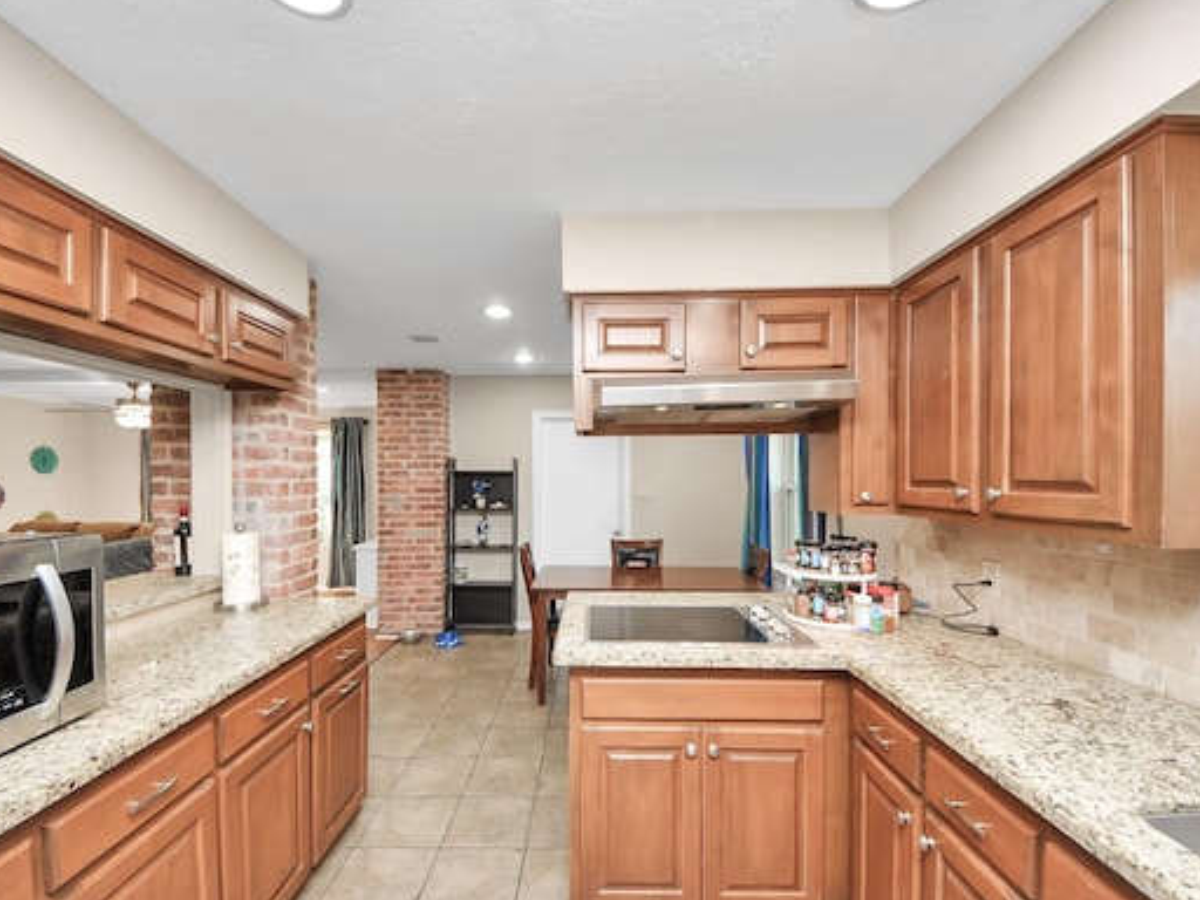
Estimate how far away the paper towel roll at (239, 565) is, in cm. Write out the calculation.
Edge pixels: (242, 529), (242, 609)
Physical size ≈ 31.0 cm
Size in the image = 609 − 529 = 80 px
Focal length ≈ 570 px
Depth = focal length × physical size / size in the image = 570 × 31.0 / 80 = 220.9 cm
